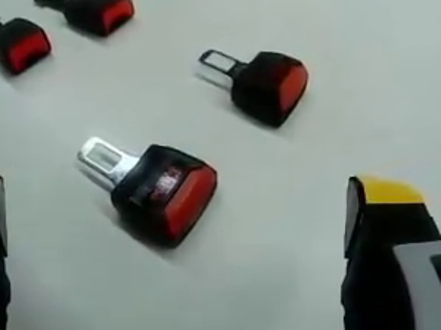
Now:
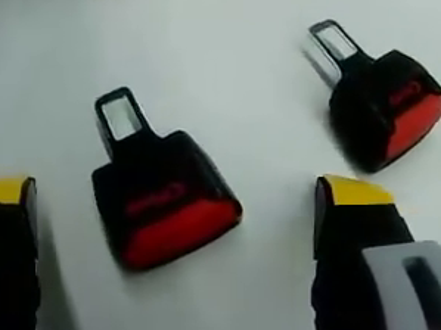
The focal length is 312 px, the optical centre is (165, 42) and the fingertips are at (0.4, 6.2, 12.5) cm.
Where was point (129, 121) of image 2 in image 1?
[110, 157]
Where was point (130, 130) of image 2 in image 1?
[114, 162]
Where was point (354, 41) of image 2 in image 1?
[231, 57]
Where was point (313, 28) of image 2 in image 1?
[201, 58]
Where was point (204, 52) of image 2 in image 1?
[130, 97]
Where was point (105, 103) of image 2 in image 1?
[85, 153]
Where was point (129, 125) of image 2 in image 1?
[112, 160]
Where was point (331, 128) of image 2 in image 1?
[240, 112]
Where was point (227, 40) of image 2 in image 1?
[143, 85]
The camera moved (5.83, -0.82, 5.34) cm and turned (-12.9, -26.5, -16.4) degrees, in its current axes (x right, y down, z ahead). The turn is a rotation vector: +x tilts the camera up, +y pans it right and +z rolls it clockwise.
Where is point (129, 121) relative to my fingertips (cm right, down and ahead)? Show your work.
In image 1: (110, 157)
Lens distortion: small
Without the rotation = (110, 157) rotated by (12.9, 26.5, 16.4) degrees = (235, 84)
Disparity in x = 235 − 129 = 106 px
Pixels from centre = 235 − 165 = 70 px
Depth = (focal length × move right − pixels from centre × move ahead) ÷ disparity = (312 × 5.83 − 70 × 5.34) ÷ 106 = (1818.96 − 373.8) ÷ 106 = 1445.16 ÷ 106 = 13.6 cm
Right of the camera = (x − centre x) × depth ÷ focal length = (129 − 165) × 13.6 ÷ 312 = -1.6 cm
Down from the camera = (y − centre y) × depth ÷ focal length = (121 − 42) × 13.6 ÷ 312 = 3.4 cm
Offset = (right, down, depth) − fingertips = (-1.6, 3.4, 13.6) − (0.4, 6.2, 12.5) = (-2.0, -2.8, 1.1) cm
Between the fingers? no
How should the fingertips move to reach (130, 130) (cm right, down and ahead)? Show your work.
In image 1: (114, 162)
Lens distortion: small
Without the rotation = (114, 162) rotated by (12.9, 26.5, 16.4) degrees = (238, 90)
Disparity in x = 238 − 130 = 108 px
Pixels from centre = 238 − 165 = 73 px
Depth = (focal length × move right − pixels from centre × move ahead) ÷ disparity = (312 × 5.83 − 73 × 5.34) ÷ 108 = (1818.96 − 389.82) ÷ 108 = 1429.14 ÷ 108 = 13.2 cm
Right of the camera = (x − centre x) × depth ÷ focal length = (130 − 165) × 13.2 ÷ 312 = -1.5 cm
Down from the camera = (y − centre y) × depth ÷ focal length = (130 − 42) × 13.2 ÷ 312 = 3.7 cm
Offset = (right, down, depth) − fingertips = (-1.5, 3.7, 13.2) − (0.4, 6.2, 12.5) = (-1.9, -2.5, 0.7) cm
Between the fingers? no
